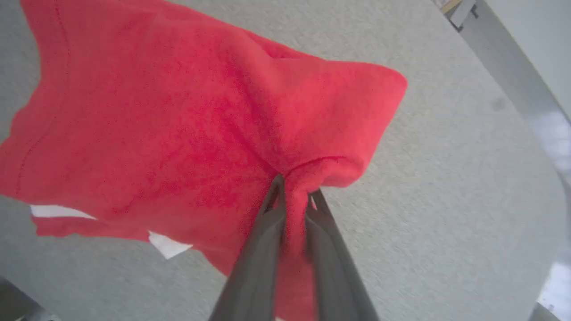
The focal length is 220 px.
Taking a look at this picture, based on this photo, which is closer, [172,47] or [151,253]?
[172,47]

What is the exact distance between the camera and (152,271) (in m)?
0.167

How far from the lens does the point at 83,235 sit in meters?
0.152

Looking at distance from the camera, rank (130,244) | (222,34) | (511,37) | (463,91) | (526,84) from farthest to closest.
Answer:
(526,84), (511,37), (463,91), (130,244), (222,34)

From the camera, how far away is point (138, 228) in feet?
0.496

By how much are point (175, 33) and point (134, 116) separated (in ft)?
0.195

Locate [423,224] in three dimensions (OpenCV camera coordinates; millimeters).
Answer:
(136, 64, 214)

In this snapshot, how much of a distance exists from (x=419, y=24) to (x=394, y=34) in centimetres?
4.6

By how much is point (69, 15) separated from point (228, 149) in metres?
0.144

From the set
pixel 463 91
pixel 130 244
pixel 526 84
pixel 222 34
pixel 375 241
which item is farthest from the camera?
pixel 526 84

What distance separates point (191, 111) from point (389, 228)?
0.636 feet

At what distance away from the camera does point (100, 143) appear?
0.140 meters

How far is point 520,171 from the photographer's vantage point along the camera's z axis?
271 mm

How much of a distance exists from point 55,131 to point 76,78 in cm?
3.8

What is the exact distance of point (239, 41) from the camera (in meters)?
0.136

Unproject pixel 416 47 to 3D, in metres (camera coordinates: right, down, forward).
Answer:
(0.142, -0.121, 0.235)

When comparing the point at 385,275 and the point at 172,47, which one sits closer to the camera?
the point at 172,47

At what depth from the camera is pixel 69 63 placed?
14.2 centimetres

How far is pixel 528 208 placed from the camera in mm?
270

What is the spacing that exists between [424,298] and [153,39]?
318 mm

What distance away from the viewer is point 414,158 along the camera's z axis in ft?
0.713

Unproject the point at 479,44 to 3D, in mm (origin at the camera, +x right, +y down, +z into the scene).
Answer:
(711, -422, 778)
